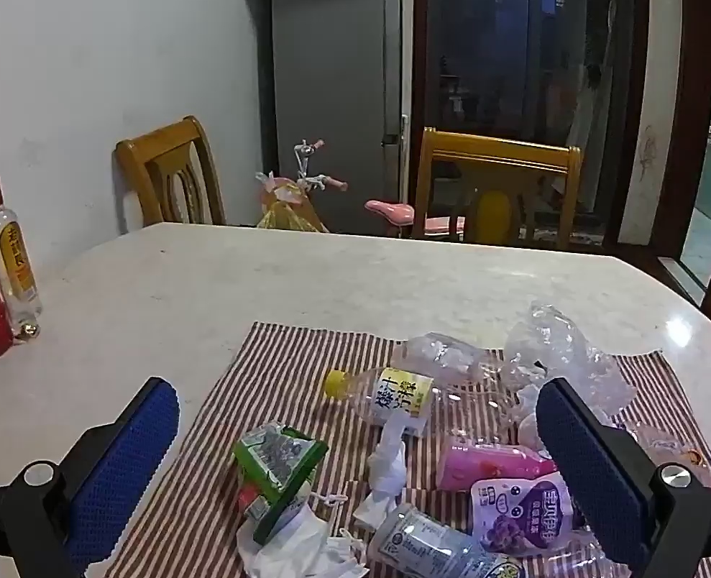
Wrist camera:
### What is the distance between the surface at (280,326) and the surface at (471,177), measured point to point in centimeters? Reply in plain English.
Between the surface at (280,326) and the surface at (471,177), the distance is 65.5 centimeters.

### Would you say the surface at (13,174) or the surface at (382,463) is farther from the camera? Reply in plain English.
From the camera's viewpoint, the farther of the surface at (13,174) and the surface at (382,463) is the surface at (13,174).

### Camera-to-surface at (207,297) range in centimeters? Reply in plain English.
Seen from the camera, the surface at (207,297) lies at a depth of 70.7 centimeters.

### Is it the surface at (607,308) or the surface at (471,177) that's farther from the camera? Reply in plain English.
Of the two, the surface at (607,308) and the surface at (471,177), the farther is the surface at (471,177).

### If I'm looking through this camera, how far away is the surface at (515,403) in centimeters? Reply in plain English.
Along the camera's viewing axis, the surface at (515,403) is 46.9 centimeters out.

